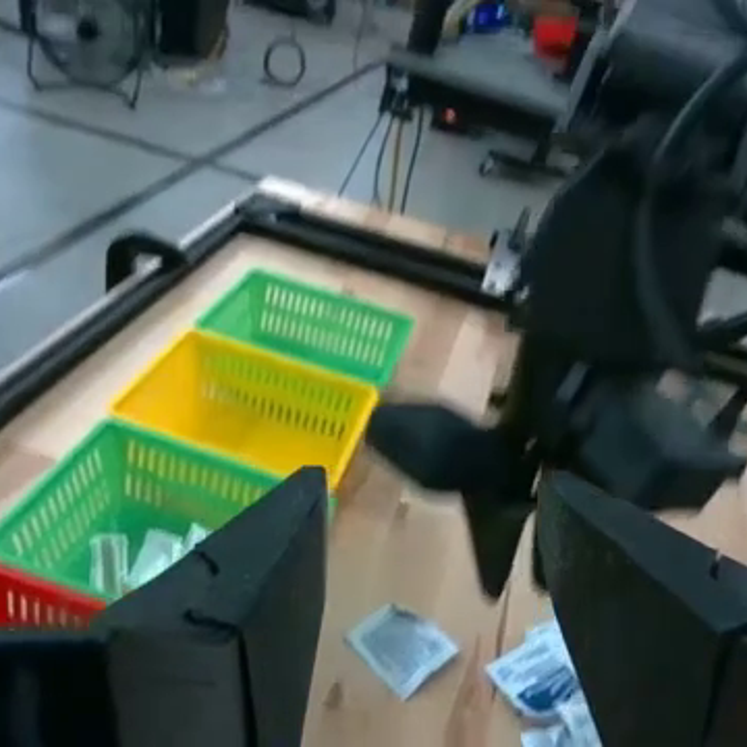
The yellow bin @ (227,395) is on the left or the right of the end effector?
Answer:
Left.
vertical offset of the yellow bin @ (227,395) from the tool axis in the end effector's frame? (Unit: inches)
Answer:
Down: 5.3 inches.
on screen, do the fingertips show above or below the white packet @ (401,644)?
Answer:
Above.
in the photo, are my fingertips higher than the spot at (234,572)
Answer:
Yes.
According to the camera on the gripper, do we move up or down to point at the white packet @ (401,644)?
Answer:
Down.
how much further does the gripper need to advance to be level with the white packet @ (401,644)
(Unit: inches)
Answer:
About 8.8 inches.
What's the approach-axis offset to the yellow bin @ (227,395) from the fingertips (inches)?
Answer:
About 15.4 inches.
